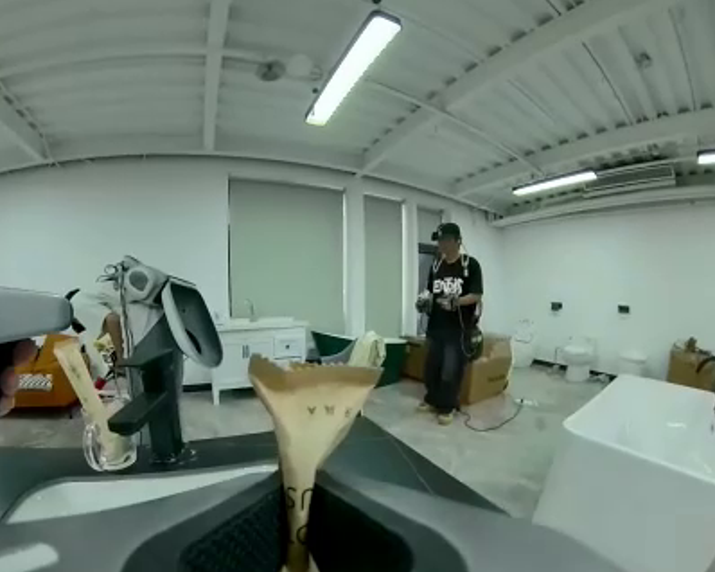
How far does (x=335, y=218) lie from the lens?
12.080 ft

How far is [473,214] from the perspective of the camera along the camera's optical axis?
487.0 centimetres

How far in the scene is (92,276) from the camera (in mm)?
2045

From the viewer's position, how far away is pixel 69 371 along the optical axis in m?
0.250

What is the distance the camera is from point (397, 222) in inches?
165.17

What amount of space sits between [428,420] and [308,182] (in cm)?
304.4

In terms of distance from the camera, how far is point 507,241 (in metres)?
5.050

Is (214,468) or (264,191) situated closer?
(214,468)

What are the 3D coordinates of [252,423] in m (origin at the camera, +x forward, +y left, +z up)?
(1.937, 0.854, -1.136)

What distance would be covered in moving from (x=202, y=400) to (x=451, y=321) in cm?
250.4

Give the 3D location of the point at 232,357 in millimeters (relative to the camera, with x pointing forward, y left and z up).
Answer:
(2386, 1212, -674)

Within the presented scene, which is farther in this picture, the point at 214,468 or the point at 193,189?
the point at 193,189

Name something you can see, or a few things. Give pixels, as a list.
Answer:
- paper-wrapped toothbrush (306,391)

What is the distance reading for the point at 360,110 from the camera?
2603mm

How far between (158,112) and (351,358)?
9.302 feet

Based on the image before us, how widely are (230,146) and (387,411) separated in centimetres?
322.4

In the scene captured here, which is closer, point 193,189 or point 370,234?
point 193,189

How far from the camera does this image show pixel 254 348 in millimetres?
2498
